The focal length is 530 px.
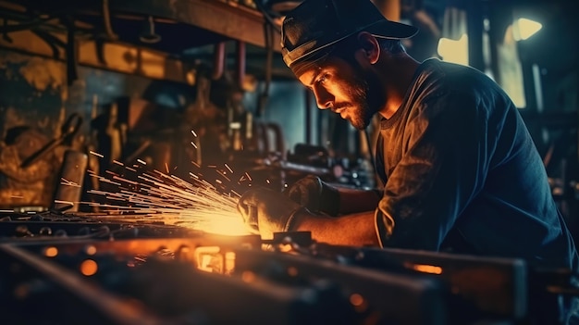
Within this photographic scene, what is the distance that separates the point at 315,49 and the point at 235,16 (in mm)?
2011

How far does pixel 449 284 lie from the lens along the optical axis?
1142mm

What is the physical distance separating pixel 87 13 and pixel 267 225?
2.31 metres

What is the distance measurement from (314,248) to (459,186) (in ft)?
2.00

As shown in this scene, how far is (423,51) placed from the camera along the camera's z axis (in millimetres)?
6750

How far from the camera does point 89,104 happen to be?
4289 millimetres

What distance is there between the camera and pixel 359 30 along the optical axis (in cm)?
228

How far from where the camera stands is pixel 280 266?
1050mm

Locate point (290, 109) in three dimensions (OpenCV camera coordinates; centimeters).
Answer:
(2, -61, 618)

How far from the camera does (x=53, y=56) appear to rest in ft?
13.2

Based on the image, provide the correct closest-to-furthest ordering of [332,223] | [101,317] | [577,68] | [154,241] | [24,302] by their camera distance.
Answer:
1. [101,317]
2. [24,302]
3. [154,241]
4. [332,223]
5. [577,68]

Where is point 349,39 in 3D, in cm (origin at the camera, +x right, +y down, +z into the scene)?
(25, -52, 227)

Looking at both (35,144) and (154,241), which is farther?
(35,144)

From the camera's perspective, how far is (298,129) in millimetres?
6266

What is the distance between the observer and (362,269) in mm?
985

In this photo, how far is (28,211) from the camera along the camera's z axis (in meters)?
3.08

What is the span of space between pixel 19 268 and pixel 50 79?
3355 mm

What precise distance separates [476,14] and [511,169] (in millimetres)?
3800

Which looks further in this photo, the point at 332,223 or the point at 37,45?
the point at 37,45

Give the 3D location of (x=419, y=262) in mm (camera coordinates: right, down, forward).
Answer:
(297, 229, 1224)

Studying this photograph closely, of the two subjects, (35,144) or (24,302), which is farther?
(35,144)

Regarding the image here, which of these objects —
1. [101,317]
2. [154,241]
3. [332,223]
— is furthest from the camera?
[332,223]

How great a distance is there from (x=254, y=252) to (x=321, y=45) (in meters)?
1.28
